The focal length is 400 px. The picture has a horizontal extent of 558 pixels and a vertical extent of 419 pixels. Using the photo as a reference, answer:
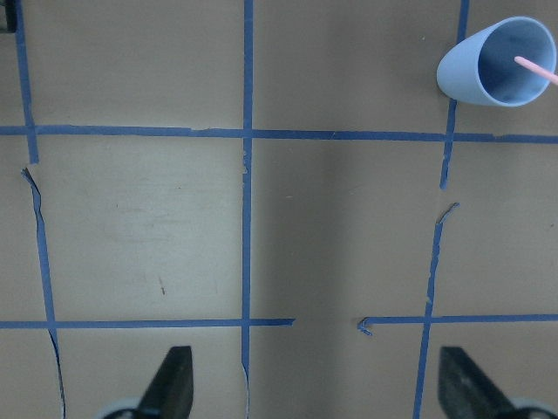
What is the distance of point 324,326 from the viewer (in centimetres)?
52.9

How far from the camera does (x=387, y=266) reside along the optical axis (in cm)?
51.6

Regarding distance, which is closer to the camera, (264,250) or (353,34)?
(353,34)

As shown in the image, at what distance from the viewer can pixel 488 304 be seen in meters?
0.539

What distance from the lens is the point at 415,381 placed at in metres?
0.557

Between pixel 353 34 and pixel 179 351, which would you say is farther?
pixel 353 34

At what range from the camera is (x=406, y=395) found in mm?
562

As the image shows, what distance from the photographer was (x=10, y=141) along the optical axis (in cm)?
44.9

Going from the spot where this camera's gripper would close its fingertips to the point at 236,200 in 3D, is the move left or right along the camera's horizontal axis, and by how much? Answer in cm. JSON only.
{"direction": "left", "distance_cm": 6.6}

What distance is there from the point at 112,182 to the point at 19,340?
0.775 feet

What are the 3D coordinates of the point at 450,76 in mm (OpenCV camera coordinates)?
(179, -142, 427)

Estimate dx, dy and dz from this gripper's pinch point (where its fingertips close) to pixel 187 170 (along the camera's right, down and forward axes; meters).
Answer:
(-0.122, -0.105, 0.310)

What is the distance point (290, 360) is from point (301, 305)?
3.13 inches

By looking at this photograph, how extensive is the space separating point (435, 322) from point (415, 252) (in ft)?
0.344

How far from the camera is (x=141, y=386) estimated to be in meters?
0.530

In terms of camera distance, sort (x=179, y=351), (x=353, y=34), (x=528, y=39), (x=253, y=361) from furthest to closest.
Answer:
(x=253, y=361), (x=353, y=34), (x=528, y=39), (x=179, y=351)

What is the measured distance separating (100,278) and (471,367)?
462 millimetres

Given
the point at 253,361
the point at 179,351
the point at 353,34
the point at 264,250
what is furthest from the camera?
the point at 253,361

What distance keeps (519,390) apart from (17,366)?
2.226 ft

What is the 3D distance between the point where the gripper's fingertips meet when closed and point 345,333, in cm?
39.4

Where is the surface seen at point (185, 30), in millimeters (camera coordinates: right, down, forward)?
(-104, -195, 436)

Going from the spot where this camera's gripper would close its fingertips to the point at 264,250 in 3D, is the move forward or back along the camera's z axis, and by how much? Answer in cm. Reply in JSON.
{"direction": "forward", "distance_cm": 33.9}

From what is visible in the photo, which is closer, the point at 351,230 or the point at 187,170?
the point at 187,170

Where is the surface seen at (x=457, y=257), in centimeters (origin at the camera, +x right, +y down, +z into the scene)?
(22.6, 6.0, 52.0)

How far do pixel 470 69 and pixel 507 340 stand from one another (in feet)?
1.249

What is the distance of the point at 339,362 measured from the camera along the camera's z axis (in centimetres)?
54.2

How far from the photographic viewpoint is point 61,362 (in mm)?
514
